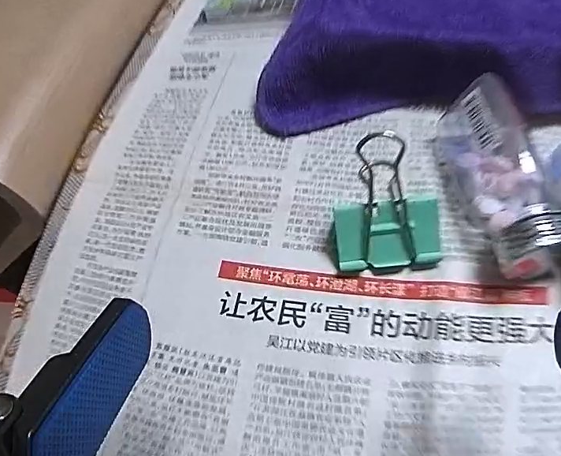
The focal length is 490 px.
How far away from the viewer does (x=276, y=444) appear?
6.39 inches

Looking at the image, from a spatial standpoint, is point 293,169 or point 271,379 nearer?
point 271,379

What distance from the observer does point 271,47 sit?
0.269m

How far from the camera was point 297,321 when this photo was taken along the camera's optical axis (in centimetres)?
18.5

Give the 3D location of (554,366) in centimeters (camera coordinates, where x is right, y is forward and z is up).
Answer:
(9.8, 15.4, -5.5)

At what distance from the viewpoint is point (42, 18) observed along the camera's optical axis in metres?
0.263

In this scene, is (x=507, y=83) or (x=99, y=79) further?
(x=99, y=79)

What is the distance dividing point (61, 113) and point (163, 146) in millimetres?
62

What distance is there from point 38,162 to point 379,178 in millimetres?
170

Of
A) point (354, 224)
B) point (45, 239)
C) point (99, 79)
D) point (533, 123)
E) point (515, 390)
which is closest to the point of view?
point (515, 390)

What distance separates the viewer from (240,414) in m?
0.170

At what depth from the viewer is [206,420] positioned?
0.562 feet

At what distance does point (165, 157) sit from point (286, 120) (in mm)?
64

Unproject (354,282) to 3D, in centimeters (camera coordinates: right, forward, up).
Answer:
(2.9, 18.8, -2.2)

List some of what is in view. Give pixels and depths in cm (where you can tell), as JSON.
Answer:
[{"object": "green binder clip", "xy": [384, 233], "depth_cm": 18.3}, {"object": "clear bottle", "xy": [499, 192]}, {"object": "low wooden table", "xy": [46, 28], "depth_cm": 25.7}, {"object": "purple towel", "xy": [534, 10], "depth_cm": 24.4}]

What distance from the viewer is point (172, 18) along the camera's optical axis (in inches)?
12.02

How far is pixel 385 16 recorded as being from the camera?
0.261 m

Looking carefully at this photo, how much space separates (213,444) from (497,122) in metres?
0.164
